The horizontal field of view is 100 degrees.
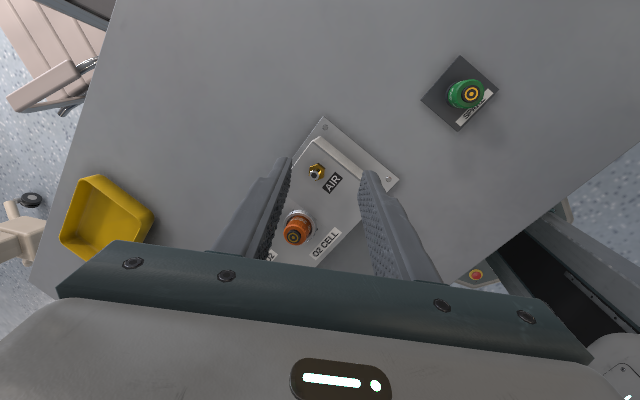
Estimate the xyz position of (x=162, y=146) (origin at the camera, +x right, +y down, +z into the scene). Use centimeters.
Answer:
(-25.9, -8.8, 44.4)

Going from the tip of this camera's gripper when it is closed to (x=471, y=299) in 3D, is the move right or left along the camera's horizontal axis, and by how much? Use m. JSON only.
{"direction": "right", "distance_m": 0.039}

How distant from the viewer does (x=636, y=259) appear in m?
1.159

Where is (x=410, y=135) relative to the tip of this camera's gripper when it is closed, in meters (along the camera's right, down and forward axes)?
(0.118, -0.071, 0.158)

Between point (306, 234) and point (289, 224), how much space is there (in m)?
0.025

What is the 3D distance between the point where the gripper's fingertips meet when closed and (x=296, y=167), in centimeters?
14.5

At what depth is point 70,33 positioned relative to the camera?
2.678 ft

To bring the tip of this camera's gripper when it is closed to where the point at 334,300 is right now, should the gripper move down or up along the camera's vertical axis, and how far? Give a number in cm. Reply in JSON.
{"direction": "down", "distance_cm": 4.2}

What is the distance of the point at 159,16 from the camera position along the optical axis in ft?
1.232

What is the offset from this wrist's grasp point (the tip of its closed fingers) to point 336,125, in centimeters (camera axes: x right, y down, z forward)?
(1.9, -8.8, 17.2)

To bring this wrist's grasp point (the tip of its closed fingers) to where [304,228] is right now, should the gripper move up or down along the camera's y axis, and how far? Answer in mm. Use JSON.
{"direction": "down", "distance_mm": 53}

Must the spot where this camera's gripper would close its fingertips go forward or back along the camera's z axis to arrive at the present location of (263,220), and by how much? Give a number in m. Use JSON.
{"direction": "back", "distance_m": 0.089}

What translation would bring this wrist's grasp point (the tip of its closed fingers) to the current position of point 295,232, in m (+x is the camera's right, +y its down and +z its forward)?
(-0.035, 0.057, 0.128)

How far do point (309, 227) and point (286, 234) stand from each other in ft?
0.108

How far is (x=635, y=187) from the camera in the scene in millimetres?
1070

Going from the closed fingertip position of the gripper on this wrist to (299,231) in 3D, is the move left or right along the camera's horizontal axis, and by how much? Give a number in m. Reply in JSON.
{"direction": "left", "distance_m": 0.030}

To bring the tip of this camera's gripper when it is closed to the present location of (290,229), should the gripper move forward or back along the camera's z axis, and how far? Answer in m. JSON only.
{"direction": "forward", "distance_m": 0.134}

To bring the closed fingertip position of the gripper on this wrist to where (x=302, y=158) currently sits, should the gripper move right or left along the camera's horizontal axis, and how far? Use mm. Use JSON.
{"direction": "left", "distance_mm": 26}

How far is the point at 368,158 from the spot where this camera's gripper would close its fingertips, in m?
0.191

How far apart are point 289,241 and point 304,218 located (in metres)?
0.038
